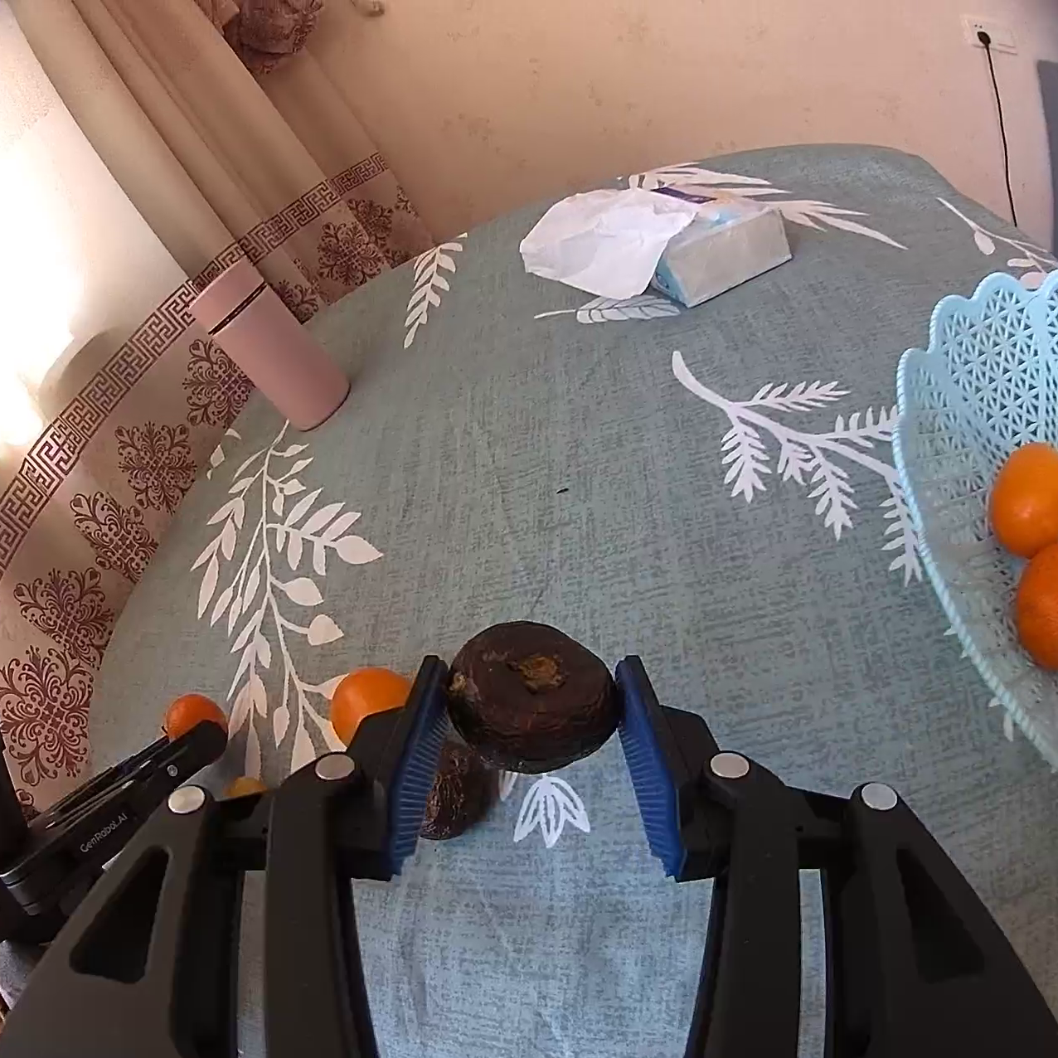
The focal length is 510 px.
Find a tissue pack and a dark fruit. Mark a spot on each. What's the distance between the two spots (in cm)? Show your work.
Tissue pack: at (733, 241), depth ≈ 24.8 cm
Dark fruit: at (531, 697), depth ≈ 10.5 cm
Difference in the image plane ≈ 24.5 cm
Depth difference = 24.8 − 10.5 = 14.3 cm
Straight-line distance = √(difference in the image plane² + depth difference²) = √(24.5² + 14.3²) = 28.4 cm
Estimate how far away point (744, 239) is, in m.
0.249
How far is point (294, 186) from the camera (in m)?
0.623
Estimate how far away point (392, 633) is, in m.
0.235
